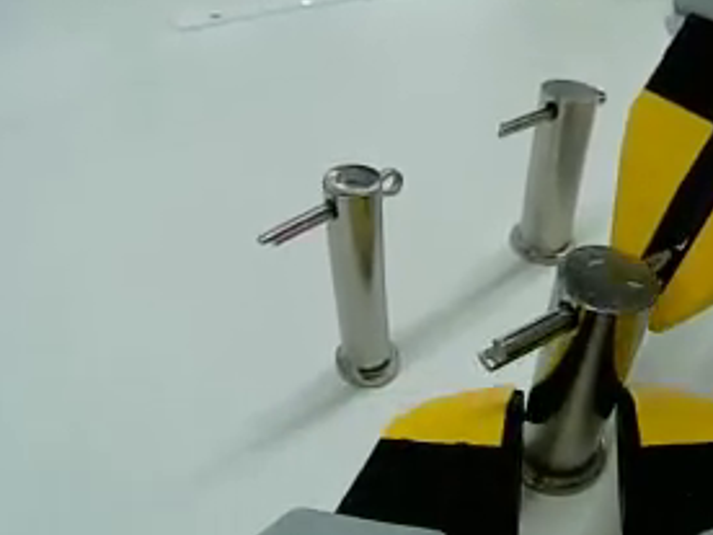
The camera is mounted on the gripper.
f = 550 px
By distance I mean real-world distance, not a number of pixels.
The spot at (192, 417) and the spot at (339, 233) sit about 72 mm from each other.
Comparing the spot at (466, 177) and the spot at (192, 417), the smaller distance from the camera belongs to the spot at (192, 417).
Between the spot at (275, 458) and the spot at (711, 9), the nearer to the camera turns out to be the spot at (711, 9).
The range from the camera to the spot at (339, 233) is 127 mm.
The camera sees the spot at (324, 143) at a depth of 268 mm.
